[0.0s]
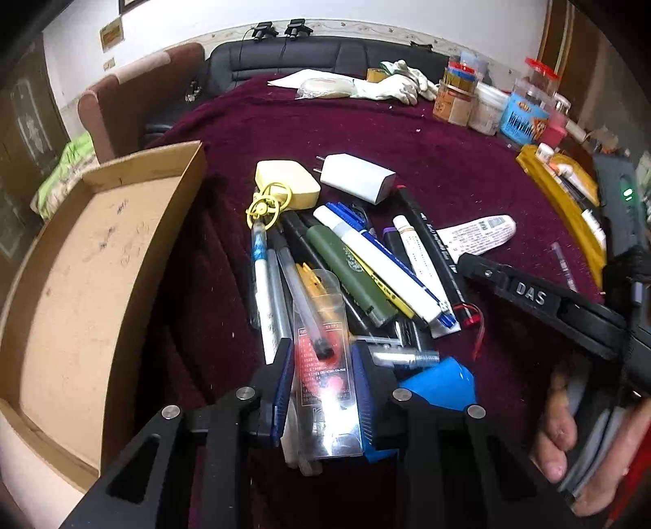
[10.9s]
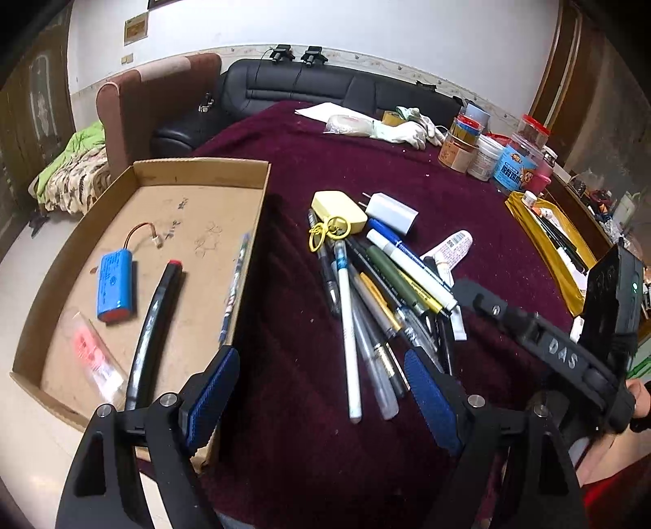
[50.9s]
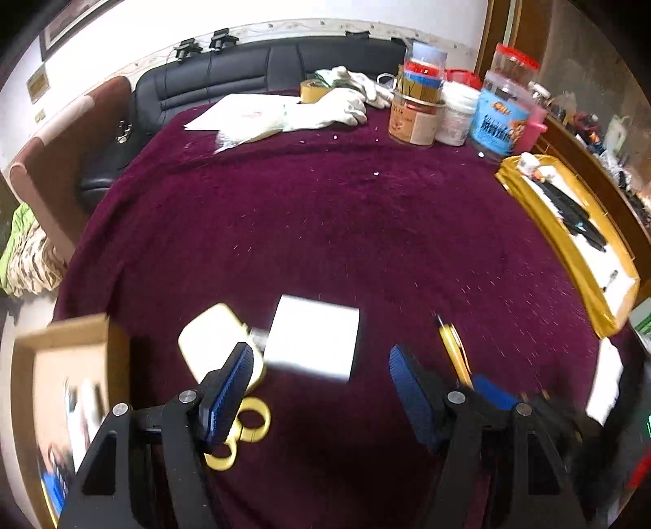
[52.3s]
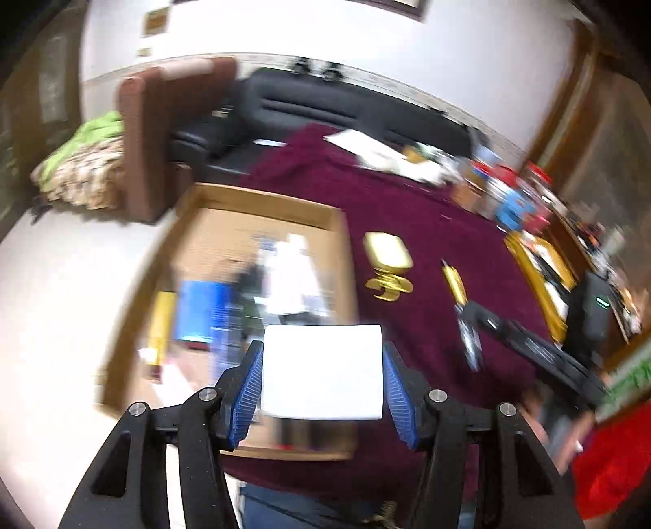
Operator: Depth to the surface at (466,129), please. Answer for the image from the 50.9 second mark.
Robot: Around 0.327 m.
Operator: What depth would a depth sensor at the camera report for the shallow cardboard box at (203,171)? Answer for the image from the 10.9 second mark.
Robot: 0.271 m from the camera.
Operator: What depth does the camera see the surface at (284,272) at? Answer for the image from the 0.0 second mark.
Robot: The surface at (284,272) sits about 0.156 m away.
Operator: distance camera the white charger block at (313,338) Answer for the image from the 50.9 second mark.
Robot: Around 0.152 m.
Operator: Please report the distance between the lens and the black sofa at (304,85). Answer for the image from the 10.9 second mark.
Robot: About 1.176 m from the camera.
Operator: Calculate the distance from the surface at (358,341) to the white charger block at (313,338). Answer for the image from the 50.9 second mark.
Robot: I get 0.048 m.
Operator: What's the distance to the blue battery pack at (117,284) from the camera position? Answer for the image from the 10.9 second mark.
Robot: Roughly 0.158 m.
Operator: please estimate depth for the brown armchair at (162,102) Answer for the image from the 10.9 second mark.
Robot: The depth is 0.891 m.
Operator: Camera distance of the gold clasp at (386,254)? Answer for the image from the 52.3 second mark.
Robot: Approximately 0.349 m.
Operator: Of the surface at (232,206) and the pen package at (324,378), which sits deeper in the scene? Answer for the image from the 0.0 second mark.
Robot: Looks like the surface at (232,206).
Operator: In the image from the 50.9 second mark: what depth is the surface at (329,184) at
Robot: Roughly 0.280 m.
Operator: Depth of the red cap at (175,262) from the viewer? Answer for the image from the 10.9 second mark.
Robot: It's about 0.189 m away.
